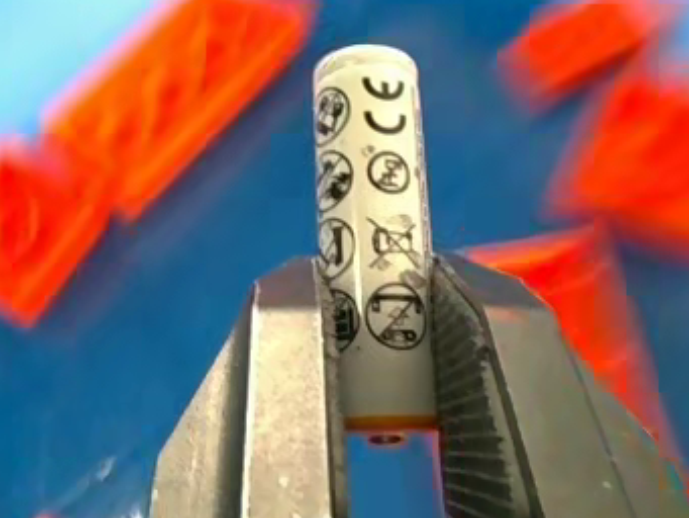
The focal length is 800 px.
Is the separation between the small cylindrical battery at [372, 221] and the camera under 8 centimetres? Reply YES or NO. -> NO.
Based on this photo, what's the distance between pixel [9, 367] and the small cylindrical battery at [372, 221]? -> 9.4 centimetres.
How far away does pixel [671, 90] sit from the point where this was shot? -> 15.7 centimetres.
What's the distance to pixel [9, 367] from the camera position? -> 15.7 centimetres.
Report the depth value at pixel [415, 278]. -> 9.8 centimetres.
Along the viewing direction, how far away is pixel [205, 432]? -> 6.7 centimetres.
